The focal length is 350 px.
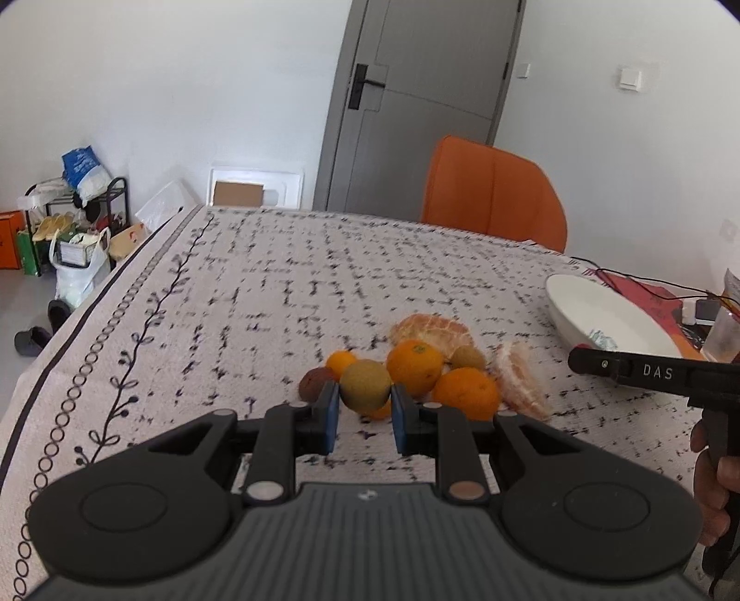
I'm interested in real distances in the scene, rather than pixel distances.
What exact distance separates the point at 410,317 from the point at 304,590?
0.23m

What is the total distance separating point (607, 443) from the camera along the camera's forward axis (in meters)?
0.20

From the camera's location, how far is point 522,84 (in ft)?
4.31

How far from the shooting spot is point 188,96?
1215 millimetres

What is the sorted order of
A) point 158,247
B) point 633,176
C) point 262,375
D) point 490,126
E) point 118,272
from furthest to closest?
point 490,126 > point 633,176 > point 158,247 > point 118,272 > point 262,375

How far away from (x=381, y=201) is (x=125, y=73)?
1.51m

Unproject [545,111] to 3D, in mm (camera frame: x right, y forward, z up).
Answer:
(781, 1188, 872)

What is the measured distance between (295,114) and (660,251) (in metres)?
1.54

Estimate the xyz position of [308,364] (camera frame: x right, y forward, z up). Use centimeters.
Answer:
(-3.9, 22.2, -3.5)

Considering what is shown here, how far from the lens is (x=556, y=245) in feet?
2.70

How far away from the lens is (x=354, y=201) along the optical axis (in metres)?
1.66

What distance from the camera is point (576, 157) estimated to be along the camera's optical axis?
1.06m

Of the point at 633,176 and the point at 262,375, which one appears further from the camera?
the point at 633,176

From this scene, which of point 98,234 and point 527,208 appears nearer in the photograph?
point 527,208

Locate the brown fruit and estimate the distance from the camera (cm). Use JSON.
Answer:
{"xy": [365, 386], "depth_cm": 13.7}

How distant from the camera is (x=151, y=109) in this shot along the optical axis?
3.914 ft

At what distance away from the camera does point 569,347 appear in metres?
0.30

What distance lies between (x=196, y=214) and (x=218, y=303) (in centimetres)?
22.2
